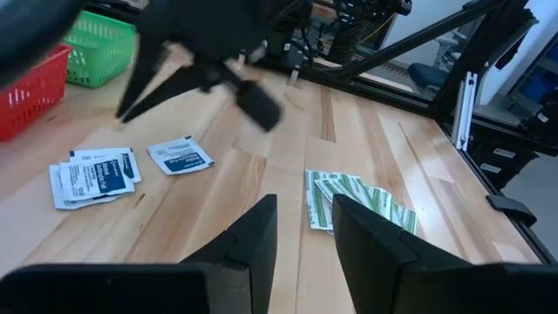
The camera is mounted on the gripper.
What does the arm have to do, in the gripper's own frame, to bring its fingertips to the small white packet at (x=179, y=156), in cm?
Shift 11.3 cm left, 3.8 cm down and 17.0 cm forward.
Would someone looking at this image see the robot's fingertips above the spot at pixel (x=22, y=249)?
Yes.
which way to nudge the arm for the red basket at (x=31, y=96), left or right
I'd say left.
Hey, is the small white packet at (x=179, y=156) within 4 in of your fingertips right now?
No.
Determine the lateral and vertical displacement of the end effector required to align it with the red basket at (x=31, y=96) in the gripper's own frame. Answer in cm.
The in-plane displacement from the gripper axis to the red basket at (x=31, y=96) amounts to 23.5 cm left and 2.3 cm up.
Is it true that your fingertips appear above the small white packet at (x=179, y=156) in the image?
No.
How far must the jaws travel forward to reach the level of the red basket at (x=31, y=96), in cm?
15.9 cm forward.
